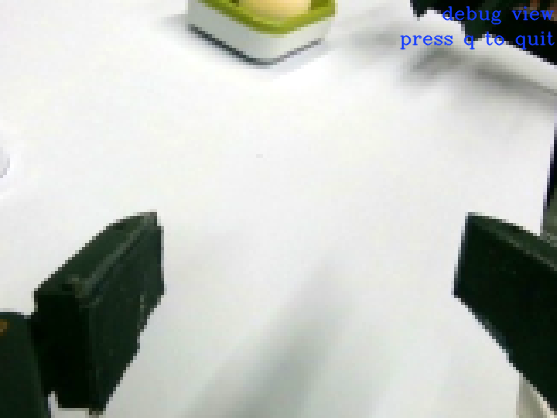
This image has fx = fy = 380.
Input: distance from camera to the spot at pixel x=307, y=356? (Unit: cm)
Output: 15.9 cm
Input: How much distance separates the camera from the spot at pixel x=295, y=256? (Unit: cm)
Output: 19.3 cm
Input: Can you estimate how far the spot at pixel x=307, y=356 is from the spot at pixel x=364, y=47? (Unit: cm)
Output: 35.0 cm
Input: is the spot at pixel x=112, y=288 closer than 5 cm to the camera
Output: No
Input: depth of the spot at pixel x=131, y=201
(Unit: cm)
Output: 19.0 cm
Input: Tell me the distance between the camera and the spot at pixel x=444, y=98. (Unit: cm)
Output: 37.0 cm
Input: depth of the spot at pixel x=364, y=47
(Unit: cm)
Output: 40.6 cm
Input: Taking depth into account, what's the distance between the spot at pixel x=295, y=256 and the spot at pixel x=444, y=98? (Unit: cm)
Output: 27.0 cm
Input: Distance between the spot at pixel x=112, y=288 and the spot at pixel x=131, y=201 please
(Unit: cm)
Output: 12.9 cm
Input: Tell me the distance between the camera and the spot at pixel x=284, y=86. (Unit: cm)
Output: 30.6 cm
